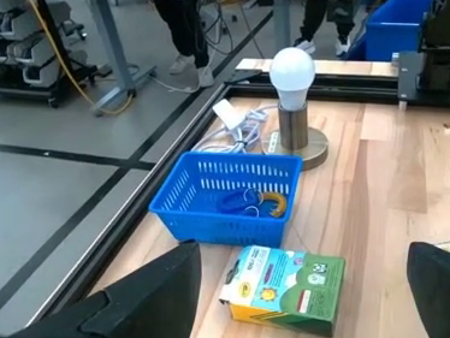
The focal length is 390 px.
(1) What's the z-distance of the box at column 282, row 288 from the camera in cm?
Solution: 36.1 cm
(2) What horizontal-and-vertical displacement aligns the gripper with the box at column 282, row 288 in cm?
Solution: 0.2 cm left, 14.9 cm down
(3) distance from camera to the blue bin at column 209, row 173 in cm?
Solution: 50.3 cm
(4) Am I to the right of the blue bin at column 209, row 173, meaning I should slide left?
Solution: Yes
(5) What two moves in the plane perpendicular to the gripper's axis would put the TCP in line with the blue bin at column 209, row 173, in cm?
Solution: 9.3 cm left, 9.1 cm down
